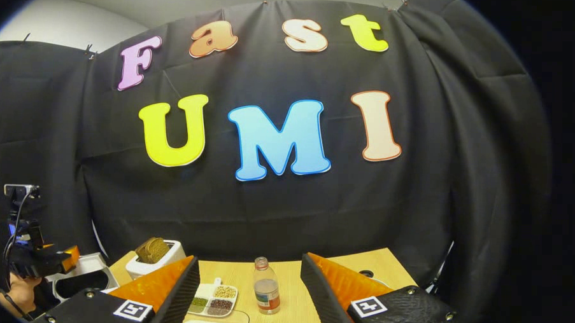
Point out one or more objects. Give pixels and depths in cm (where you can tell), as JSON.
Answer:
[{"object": "white toaster", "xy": [167, 259]}, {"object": "small bottle", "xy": [267, 286], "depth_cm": 37.9}, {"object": "cooker", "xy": [84, 274]}]

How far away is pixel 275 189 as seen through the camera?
2.403ft

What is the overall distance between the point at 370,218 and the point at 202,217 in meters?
0.67

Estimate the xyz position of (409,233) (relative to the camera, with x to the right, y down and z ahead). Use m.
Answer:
(0.526, 0.321, 0.696)

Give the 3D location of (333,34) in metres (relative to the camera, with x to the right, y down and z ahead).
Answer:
(0.237, -0.635, 0.730)

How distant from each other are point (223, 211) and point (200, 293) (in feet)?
1.19

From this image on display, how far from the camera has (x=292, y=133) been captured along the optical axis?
0.73 meters

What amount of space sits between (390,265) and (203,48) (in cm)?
118.8

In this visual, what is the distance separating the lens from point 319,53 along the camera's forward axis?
0.73 metres

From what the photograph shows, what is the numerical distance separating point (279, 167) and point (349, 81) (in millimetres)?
473

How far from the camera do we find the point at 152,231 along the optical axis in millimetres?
713

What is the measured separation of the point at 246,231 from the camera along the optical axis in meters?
0.73

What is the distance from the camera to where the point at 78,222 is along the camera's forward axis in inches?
21.53

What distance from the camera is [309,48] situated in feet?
2.39

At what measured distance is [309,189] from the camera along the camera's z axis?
0.73 m
